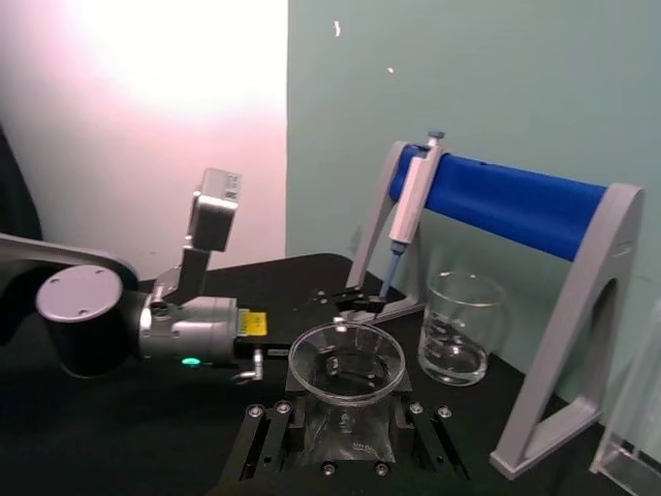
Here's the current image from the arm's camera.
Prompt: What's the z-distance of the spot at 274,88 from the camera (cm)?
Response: approx. 99.2 centimeters

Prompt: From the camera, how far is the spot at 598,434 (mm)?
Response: approx. 434 millimeters

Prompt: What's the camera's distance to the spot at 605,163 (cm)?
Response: approx. 41.5 centimeters

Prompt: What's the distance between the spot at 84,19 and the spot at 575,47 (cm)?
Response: approx. 85.6 centimeters

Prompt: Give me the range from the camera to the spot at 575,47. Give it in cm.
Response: approx. 42.4 centimeters

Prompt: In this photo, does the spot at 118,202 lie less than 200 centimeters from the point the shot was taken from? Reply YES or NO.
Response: YES

